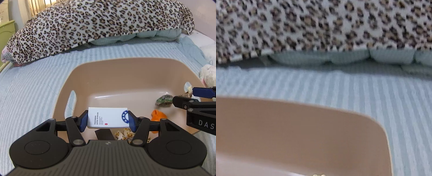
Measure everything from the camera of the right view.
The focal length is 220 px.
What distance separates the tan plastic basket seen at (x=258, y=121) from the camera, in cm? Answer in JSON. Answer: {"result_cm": 27.8}
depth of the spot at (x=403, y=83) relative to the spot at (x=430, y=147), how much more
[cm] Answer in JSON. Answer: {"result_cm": 21.4}
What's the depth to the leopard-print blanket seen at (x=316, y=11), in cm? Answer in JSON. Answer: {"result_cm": 54.4}
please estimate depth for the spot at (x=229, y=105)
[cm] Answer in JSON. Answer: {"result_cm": 27.7}
